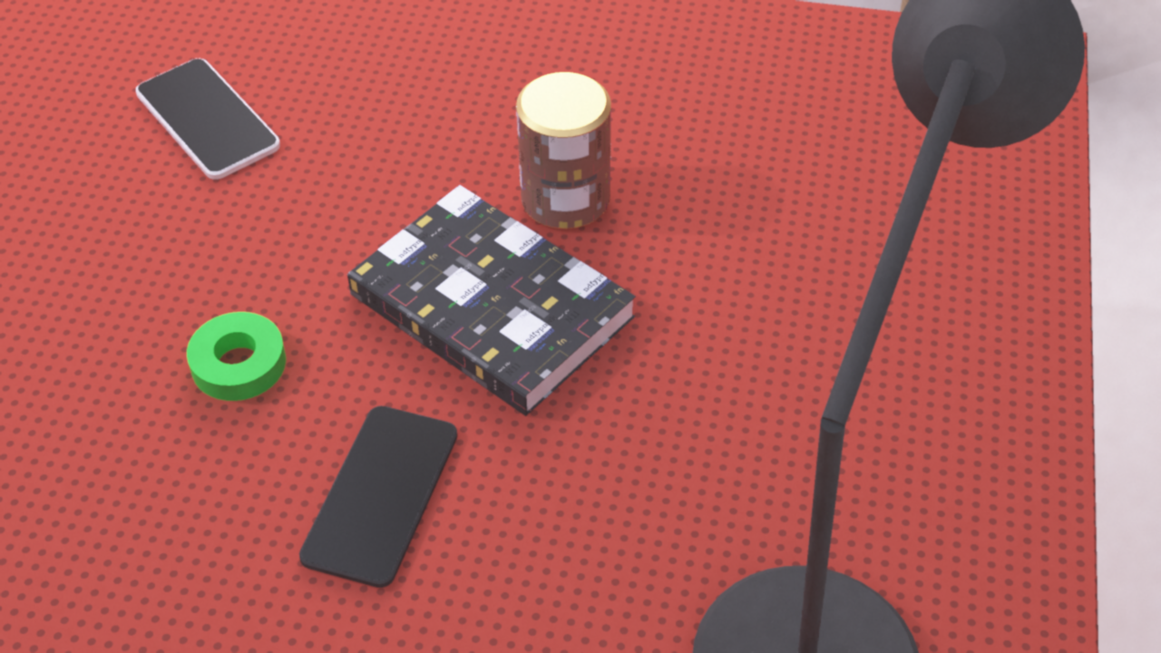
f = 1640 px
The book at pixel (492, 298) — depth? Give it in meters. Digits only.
1.26
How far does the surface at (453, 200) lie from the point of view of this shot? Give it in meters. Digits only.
1.33
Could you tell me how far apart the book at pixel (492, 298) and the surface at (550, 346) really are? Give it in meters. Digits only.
0.07
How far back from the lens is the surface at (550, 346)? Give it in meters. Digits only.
1.23
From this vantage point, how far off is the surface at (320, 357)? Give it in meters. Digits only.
1.25
